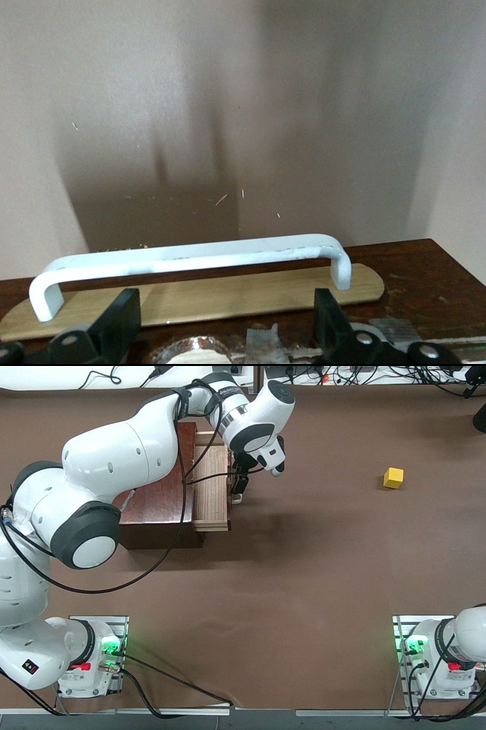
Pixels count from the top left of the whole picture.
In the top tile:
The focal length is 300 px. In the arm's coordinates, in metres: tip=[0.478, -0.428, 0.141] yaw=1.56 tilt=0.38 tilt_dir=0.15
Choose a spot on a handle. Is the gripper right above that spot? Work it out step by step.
Handle: at (191, 257)
Where the gripper would land: (226, 296)
Error right in the picture ≈ -0.016 m
Error up in the picture ≈ 0.029 m
Picture right, in the arm's axes = (cos(yaw), sin(yaw)) = (cos(1.56), sin(1.56)) = (0.011, 1.000)
Picture up, in the arm's axes = (-sin(yaw), cos(yaw)) = (-1.000, 0.011)
Move = error right × picture right + error up × picture up = -0.016 × (0.011, 1.000) + 0.029 × (-1.000, 0.011) = (-0.029, -0.016) m
Goal = tip + move = (0.478, -0.428) + (-0.029, -0.016) = (0.449, -0.444) m
Length of the move = √((-0.029)² + (-0.016)²) = 0.033 m
Lined up (within 0.02 m)? 0.033 ≥ 0.02, so no
